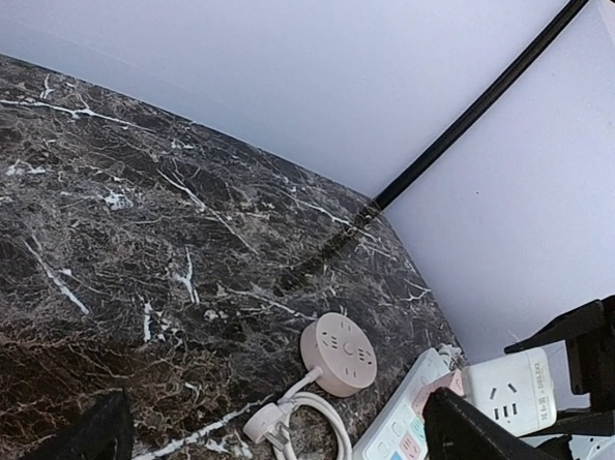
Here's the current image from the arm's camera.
Operator: Would `dist(the round pink socket near <337, 351>) < dist(the plug near <266, 423>)` evaluate to true, with dist measured from the camera?
Robot: No.
Operator: From the camera's view, to which side is the round pink socket near <337, 351> displaced from the gripper, left or right?
Robot: Right.
